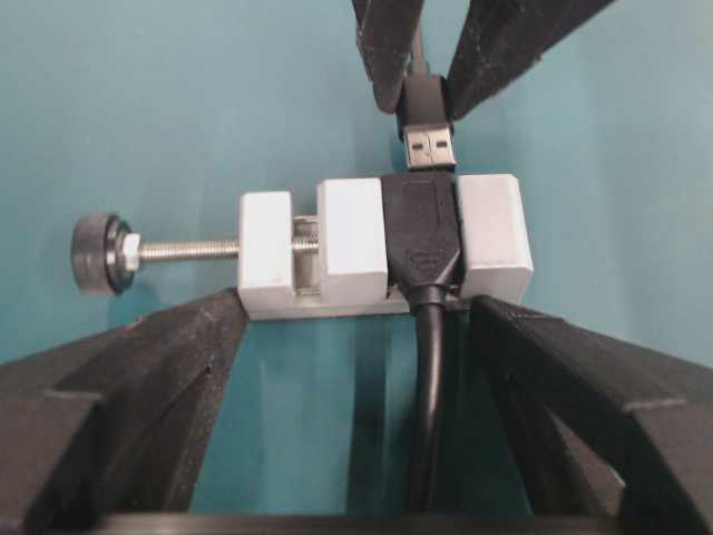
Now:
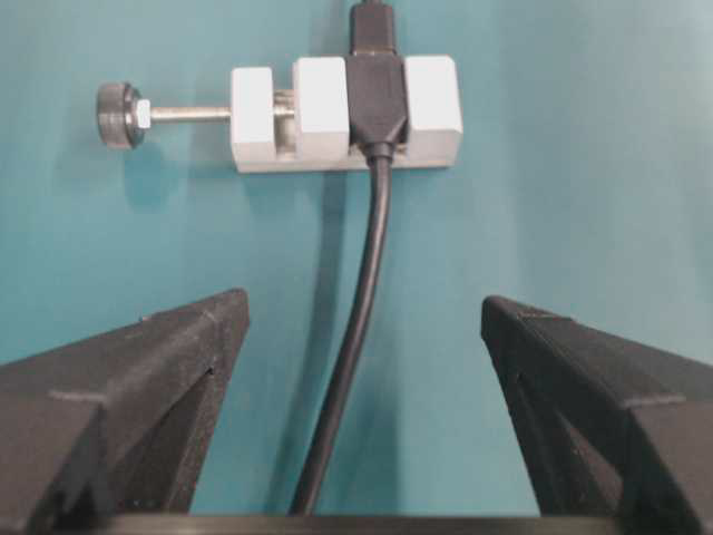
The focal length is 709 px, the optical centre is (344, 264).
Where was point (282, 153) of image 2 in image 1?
[303, 296]
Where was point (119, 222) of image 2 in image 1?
hidden
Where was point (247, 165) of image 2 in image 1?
[260, 312]
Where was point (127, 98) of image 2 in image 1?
[111, 235]
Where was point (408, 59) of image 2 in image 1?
[461, 178]
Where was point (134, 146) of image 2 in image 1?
[118, 293]
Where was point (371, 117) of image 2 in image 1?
[415, 254]
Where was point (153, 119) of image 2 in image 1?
[143, 259]
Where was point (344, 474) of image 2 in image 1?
out of view
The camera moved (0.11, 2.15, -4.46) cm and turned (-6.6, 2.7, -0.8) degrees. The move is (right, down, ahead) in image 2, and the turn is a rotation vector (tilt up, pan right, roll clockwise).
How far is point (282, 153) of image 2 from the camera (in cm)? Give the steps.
Match in image 1: (303, 296)
Lens distortion: small
Without the rotation = (303, 296) rotated by (6.6, -2.7, 0.8) degrees = (269, 213)
Parallax in y = 213 − 153 = 60 px
Pixels from centre = 213 − 264 = -51 px
Depth = (focal length × move down − pixels from centre × move ahead) / parallax = (709 × 2.15 − (-51) × (-4.46)) / 60 = (1524.35 − 227.46) / 60 = 1296.89 / 60 = 21.6 cm
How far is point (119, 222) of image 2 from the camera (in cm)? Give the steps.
Match in image 1: hidden, so can't triangulate
Estimated depth ≈ 21.7 cm
